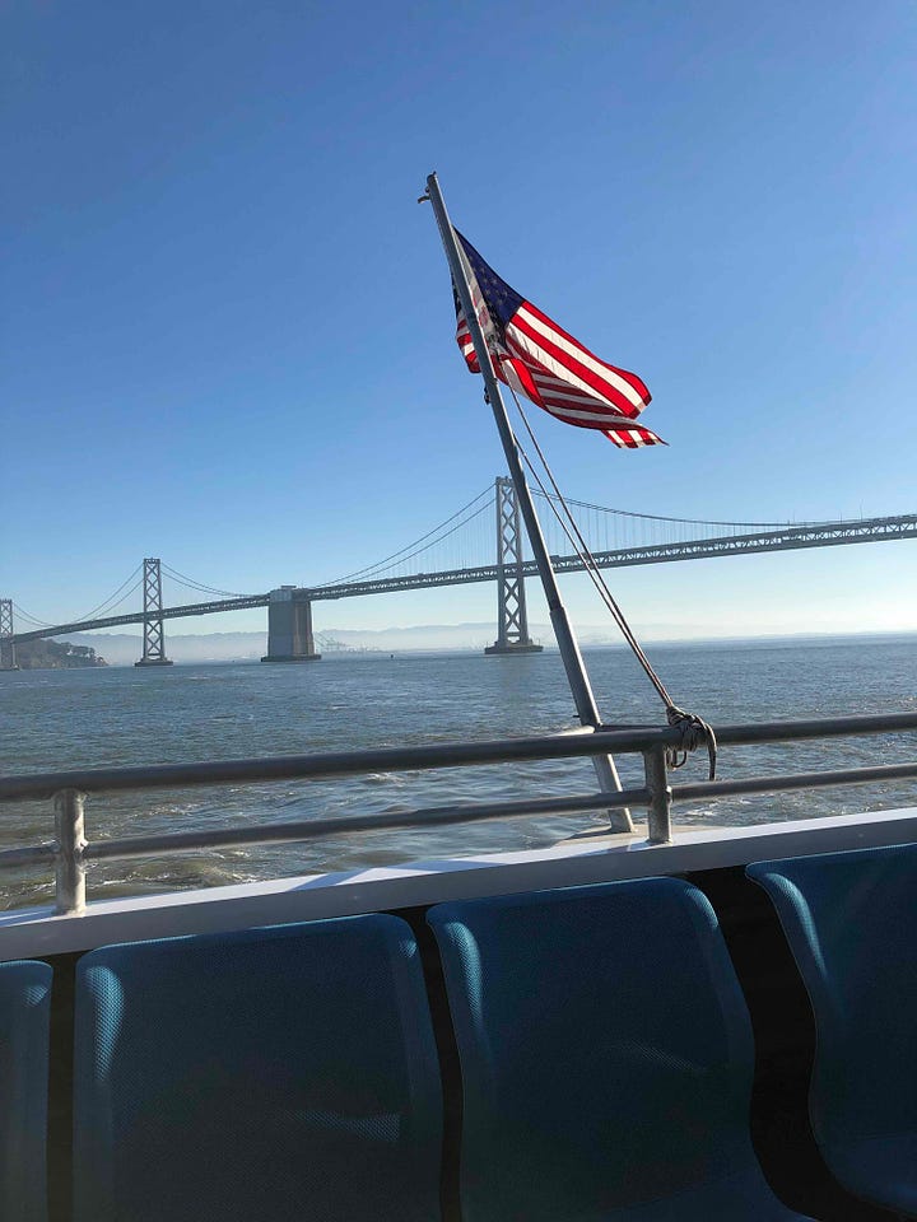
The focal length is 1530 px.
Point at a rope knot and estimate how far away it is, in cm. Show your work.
Pixel: (690, 738)
Edge pixels: (673, 704), (711, 779)
Size in the image = sqrt((711 - 673)^2 + (779 - 704)^2) = 84 px
Actual size ≈ 13.4 cm
Distance = focal length * actual size / size in the image = 1530 * 13.4 / 84 = 244.1 cm
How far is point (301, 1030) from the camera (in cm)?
184.4
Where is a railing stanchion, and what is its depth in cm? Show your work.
Pixel: (69, 853)
Edge pixels: (69, 789), (70, 915)
Size in the image = sqrt((70 - 69)^2 + (915 - 789)^2) = 126 px
Actual size ≈ 17.5 cm
Distance = focal length * actual size / size in the image = 1530 * 17.5 / 126 = 212.5 cm
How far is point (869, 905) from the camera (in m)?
2.05
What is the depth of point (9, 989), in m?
1.80
